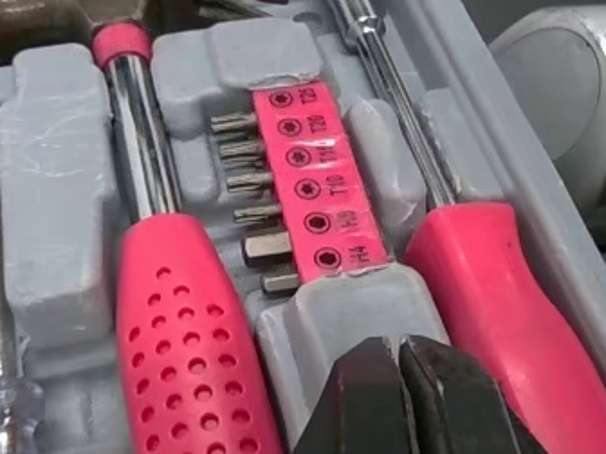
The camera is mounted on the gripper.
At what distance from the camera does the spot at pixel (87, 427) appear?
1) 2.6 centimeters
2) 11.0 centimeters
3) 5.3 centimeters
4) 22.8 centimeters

2)

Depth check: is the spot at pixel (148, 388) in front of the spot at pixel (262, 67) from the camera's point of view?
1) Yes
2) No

1)

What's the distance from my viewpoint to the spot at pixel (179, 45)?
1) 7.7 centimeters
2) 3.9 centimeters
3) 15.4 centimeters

3)

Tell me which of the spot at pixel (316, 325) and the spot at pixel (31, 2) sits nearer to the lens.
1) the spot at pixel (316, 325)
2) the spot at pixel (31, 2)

1)

